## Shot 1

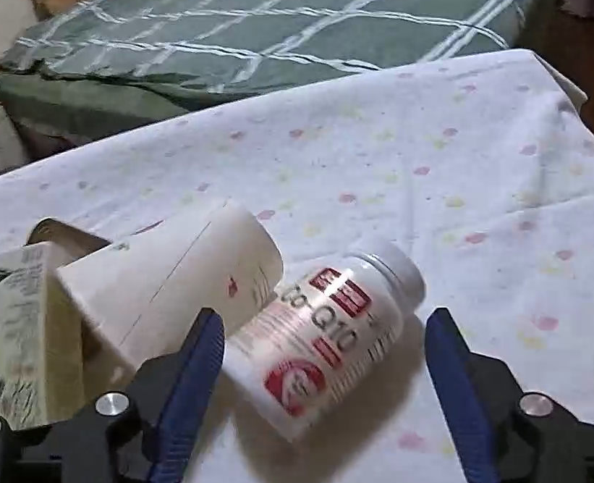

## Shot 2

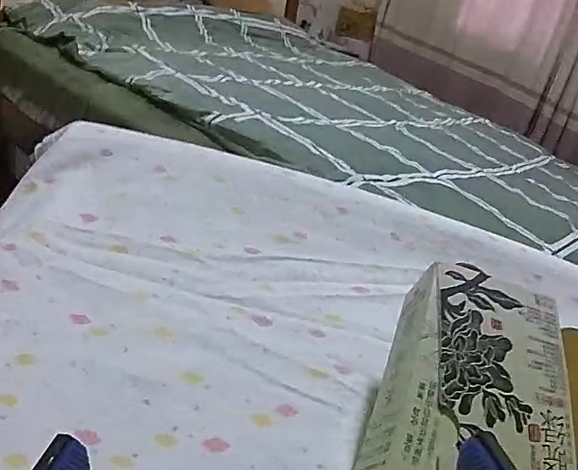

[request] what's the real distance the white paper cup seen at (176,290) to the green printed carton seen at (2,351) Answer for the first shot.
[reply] 0.09 meters
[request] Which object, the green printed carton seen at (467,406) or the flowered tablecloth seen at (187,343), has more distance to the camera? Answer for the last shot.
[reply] the flowered tablecloth
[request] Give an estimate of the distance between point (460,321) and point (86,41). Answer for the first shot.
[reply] 1.69 meters
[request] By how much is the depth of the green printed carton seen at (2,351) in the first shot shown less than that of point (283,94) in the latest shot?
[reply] 1.36 meters
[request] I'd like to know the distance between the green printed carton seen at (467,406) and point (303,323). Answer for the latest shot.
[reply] 0.11 meters
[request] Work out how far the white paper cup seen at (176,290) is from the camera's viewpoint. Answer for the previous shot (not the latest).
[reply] 0.17 meters
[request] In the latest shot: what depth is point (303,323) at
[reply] 0.27 meters
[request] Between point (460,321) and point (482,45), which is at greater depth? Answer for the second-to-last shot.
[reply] point (482,45)
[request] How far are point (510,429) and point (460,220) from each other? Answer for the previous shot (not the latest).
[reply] 0.17 meters
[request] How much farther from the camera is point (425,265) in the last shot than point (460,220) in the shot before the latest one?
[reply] 0.13 meters
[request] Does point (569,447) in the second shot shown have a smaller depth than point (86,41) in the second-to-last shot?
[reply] yes
